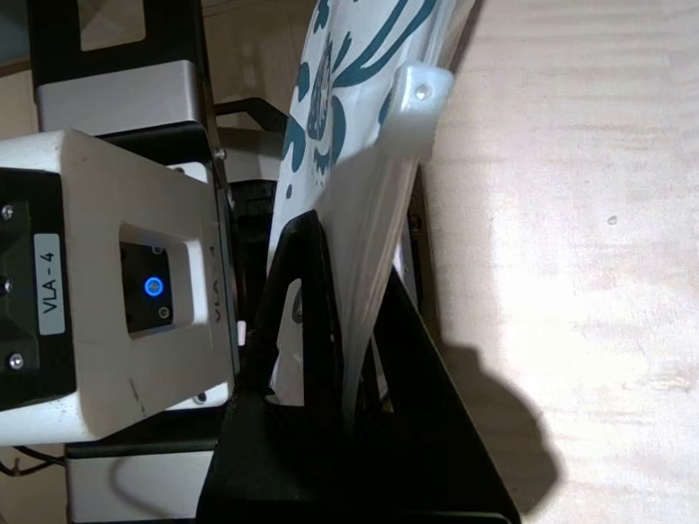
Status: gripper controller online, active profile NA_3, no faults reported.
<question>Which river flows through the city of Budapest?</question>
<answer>The Danube</answer>
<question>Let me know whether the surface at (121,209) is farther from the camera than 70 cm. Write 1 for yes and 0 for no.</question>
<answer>0</answer>
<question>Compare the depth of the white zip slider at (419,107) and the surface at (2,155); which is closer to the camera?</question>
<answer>the white zip slider at (419,107)</answer>
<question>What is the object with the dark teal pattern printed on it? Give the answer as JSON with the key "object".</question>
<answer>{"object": "bag"}</answer>
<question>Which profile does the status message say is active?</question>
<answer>NA_3</answer>
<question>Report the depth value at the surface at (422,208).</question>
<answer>about 34.9 cm</answer>
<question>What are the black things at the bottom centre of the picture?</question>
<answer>Gripper fingers</answer>
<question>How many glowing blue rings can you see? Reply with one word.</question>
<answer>One</answer>
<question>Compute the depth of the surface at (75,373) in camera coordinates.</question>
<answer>about 22.6 cm</answer>
